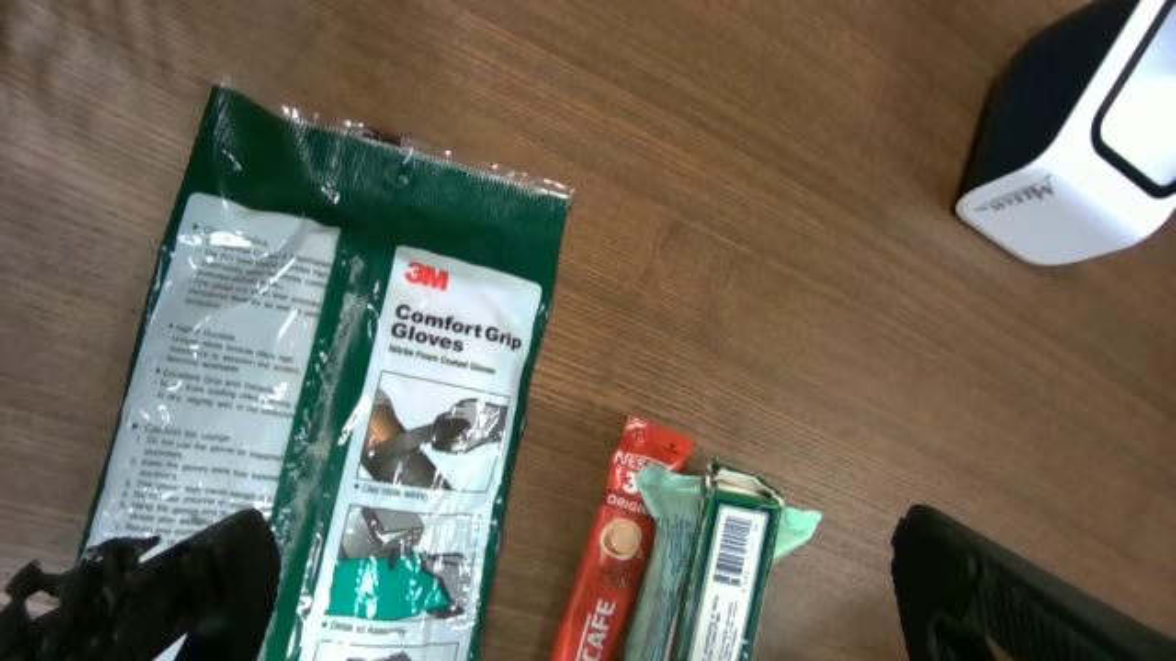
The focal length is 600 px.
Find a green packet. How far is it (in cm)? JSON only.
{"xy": [350, 300], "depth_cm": 21.5}
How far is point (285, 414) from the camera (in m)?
0.205
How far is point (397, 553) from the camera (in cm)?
21.5
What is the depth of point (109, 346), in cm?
20.2
